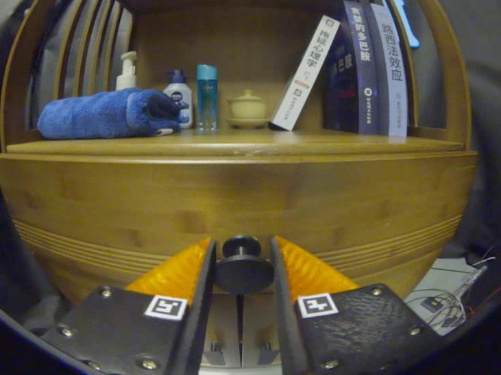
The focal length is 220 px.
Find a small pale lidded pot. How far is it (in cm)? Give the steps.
Pixel: (247, 107)
Opposite edges: (229, 109), (266, 109)
Apparent size = 266 − 229 = 37 px
Actual size ≈ 6.8 cm
Depth = focal length × actual size ÷ apparent size = 220 × 6.8 ÷ 37 = 40.4 cm
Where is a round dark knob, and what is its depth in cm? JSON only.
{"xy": [241, 266], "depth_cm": 11.9}
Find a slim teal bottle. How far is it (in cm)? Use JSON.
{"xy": [206, 97], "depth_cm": 40.8}
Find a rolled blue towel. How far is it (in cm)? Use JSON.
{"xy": [103, 113], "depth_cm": 19.5}
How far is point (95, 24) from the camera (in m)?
0.280
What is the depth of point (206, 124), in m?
0.423
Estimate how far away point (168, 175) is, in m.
0.153
